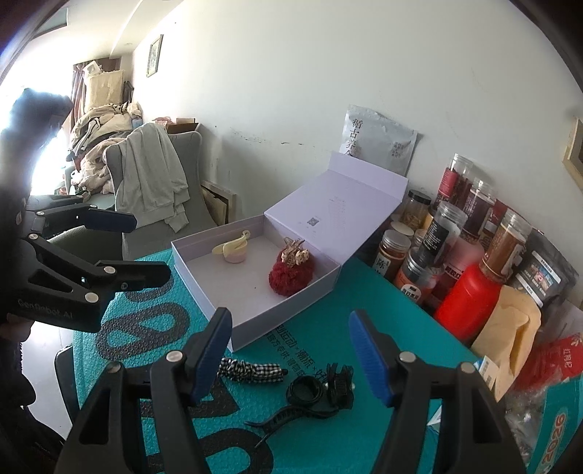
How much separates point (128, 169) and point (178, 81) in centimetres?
81.7

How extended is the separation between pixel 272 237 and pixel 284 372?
312 mm

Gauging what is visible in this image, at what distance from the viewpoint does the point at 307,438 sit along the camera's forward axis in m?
0.190

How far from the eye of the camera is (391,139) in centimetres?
47.3

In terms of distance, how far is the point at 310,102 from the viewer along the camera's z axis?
1.930 feet

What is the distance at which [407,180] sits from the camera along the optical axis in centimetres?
43.4

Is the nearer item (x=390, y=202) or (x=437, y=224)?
(x=437, y=224)

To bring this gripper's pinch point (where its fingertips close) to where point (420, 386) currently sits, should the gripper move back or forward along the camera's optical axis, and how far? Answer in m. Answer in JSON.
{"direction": "back", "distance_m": 0.074}

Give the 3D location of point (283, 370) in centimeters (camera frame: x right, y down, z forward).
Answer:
(-0.9, 15.2, 25.4)

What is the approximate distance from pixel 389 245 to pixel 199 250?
0.375 meters

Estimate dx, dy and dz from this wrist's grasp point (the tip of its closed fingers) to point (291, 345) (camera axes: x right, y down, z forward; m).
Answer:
(0.001, 0.100, 0.173)

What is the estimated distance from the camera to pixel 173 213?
89.0 cm

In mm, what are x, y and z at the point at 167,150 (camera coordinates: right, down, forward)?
(-531, -430, 793)

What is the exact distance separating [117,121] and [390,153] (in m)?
2.452

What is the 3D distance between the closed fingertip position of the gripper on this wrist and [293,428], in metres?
0.186

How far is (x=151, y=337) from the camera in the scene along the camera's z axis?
267 millimetres

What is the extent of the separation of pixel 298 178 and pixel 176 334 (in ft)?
2.016

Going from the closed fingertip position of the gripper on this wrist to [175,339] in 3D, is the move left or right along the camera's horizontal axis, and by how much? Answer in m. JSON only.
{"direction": "left", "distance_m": 0.168}

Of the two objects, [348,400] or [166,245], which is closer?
[348,400]

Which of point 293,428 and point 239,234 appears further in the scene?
point 239,234

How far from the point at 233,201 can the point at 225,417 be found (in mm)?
938

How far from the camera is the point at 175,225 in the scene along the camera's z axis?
0.910m

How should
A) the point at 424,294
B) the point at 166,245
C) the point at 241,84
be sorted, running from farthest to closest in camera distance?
the point at 166,245
the point at 241,84
the point at 424,294

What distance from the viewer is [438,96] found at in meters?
0.344

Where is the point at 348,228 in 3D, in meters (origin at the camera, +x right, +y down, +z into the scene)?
(0.115, -0.042, 0.430)

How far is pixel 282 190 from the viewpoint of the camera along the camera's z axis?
31.63 inches

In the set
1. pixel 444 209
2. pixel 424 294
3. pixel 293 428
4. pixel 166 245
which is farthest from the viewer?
pixel 166 245
